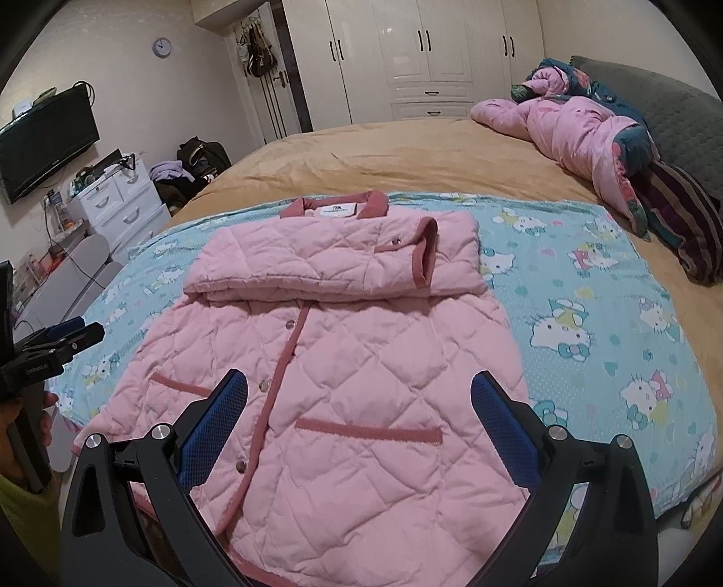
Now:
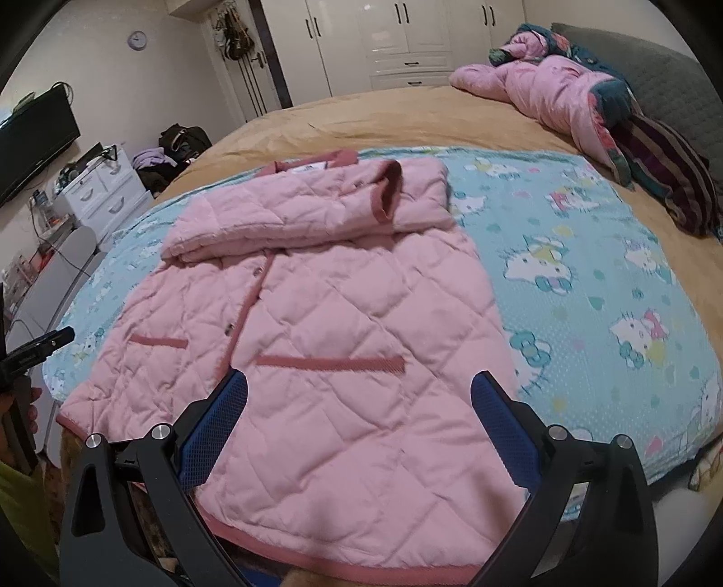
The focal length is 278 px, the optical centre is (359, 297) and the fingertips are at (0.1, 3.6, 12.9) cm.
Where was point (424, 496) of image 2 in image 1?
[458, 550]
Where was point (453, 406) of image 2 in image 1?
[484, 474]
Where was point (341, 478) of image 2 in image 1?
[383, 535]
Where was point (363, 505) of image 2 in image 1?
[405, 557]
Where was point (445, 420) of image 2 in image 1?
[477, 487]
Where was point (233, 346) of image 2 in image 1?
[271, 404]
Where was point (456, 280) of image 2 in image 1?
[491, 353]
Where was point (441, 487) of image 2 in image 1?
[473, 543]
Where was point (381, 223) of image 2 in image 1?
[419, 288]
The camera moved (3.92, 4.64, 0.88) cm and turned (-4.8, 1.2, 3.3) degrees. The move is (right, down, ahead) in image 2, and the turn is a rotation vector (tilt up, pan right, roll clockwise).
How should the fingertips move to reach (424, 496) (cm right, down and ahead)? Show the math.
Same point in image 1: (458, 550)
Lens distortion: too large to triangulate
Depth ≈ 13.4 cm
Right of the camera ≈ 4.0 cm
Down from the camera ≈ 12.2 cm
Offset = (right, down, depth) - fingertips = (4.0, 12.2, 13.4) - (0.1, 3.6, 12.9) = (3.9, 8.6, 0.5) cm
Between the fingers? no
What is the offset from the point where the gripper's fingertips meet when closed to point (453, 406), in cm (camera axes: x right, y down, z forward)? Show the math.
Same point in image 1: (484, 474)
Lens distortion: too large to triangulate
Depth ≈ 18.5 cm
Right of the camera ≈ 6.9 cm
Down from the camera ≈ 8.1 cm
Offset = (right, down, depth) - fingertips = (6.9, 8.1, 18.5) - (0.1, 3.6, 12.9) = (6.8, 4.5, 5.6) cm
Between the fingers? no
